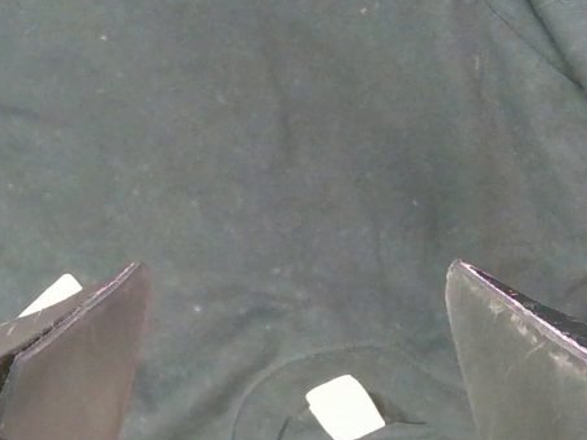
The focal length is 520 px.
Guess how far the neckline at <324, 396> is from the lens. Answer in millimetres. 276 millimetres
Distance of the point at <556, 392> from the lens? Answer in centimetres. 8.5 centimetres
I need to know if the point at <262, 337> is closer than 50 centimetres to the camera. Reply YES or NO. YES
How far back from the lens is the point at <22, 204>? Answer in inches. 11.8 inches
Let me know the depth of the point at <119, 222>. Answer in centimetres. 28.3 centimetres
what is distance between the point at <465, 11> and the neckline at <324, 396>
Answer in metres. 0.200 metres
